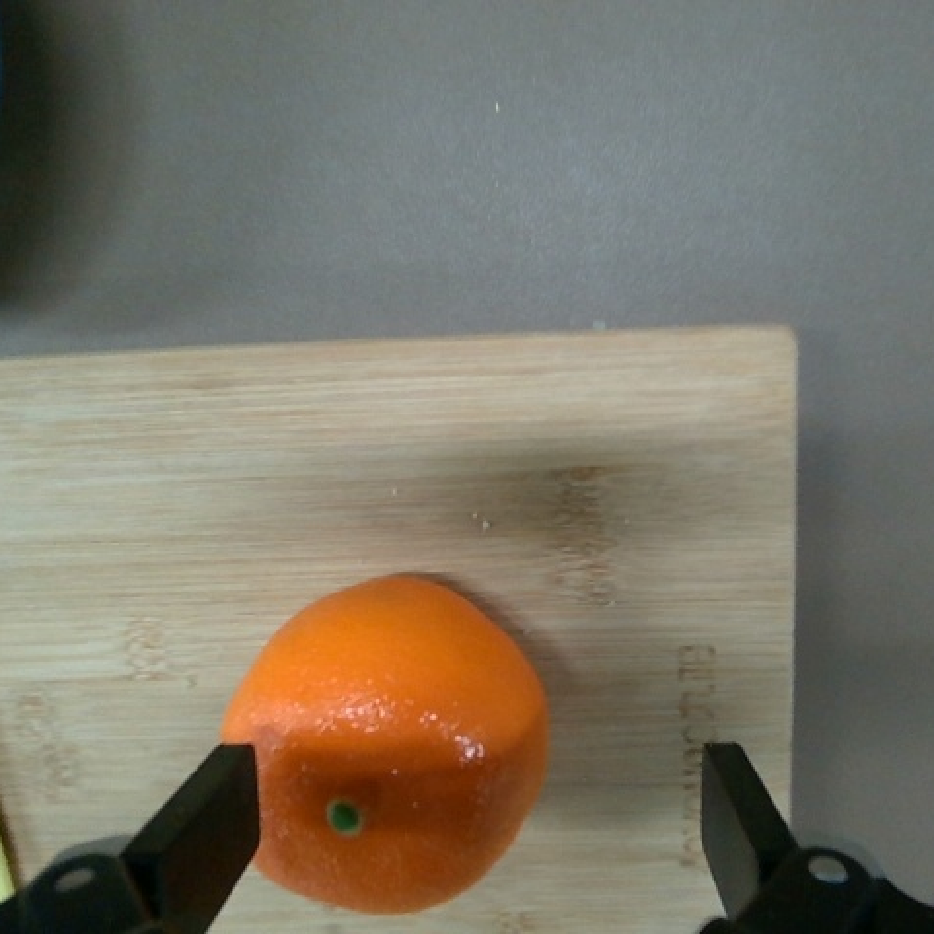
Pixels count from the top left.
Quick sanity check: is the cutting board at pixel column 148, row 506 closer than 5 centimetres to the end effector tips?
no
For this image, determine the depth of the orange at pixel column 392, row 711. Use cm. Just the number.
15.4
As the gripper's camera sees it, which way, up or down, to aim at the orange at pixel column 392, row 711?
up
Relative to my fingertips, how far to the side is the orange at pixel column 392, row 711? Use cm. Just the number. Use signs: + is right.
-1.8
